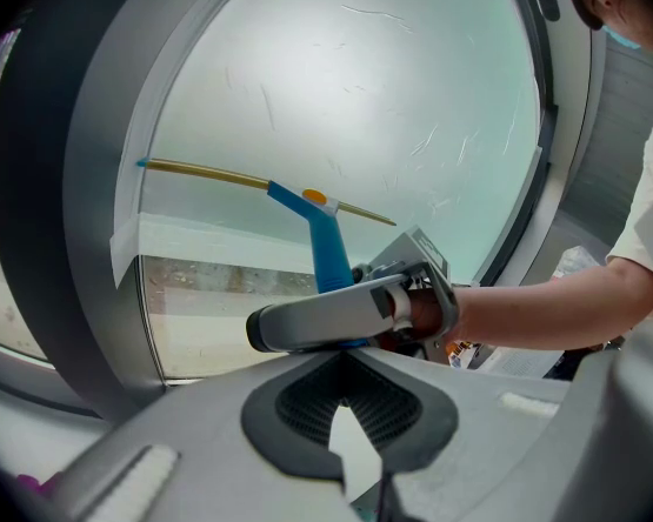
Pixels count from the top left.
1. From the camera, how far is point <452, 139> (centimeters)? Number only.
27.2
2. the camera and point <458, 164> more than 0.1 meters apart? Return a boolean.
true
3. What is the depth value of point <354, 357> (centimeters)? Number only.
8.7
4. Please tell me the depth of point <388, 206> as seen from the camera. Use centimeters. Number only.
29.3
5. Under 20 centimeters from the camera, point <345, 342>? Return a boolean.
true
